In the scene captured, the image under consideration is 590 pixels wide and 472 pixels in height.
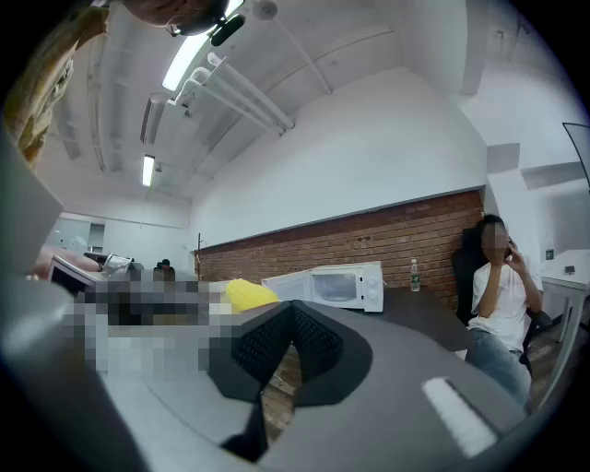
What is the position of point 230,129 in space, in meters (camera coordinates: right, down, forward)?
(-1.058, -1.684, 1.836)

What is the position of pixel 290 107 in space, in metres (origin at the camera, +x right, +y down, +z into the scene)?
(-0.059, -1.798, 1.591)

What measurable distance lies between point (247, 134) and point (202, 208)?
2.284m

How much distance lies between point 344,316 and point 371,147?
142.7 centimetres

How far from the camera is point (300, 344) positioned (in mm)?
91

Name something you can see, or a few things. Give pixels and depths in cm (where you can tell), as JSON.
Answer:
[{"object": "corn", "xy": [246, 294]}, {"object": "microwave", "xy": [333, 286], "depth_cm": 84.6}]

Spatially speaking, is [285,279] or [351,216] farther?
[351,216]

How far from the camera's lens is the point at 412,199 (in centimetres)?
85.5

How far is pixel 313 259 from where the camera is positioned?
1.434m

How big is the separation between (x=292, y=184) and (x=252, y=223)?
0.792 metres

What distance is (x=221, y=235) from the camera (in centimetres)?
240.2

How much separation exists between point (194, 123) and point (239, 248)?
201.0cm

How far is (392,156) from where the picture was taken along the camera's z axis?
0.939m

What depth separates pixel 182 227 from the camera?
369.1 centimetres

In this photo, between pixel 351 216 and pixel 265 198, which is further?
pixel 265 198

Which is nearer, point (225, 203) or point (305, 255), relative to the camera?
point (305, 255)

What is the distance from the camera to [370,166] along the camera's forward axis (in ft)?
3.439

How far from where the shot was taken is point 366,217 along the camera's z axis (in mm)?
1163
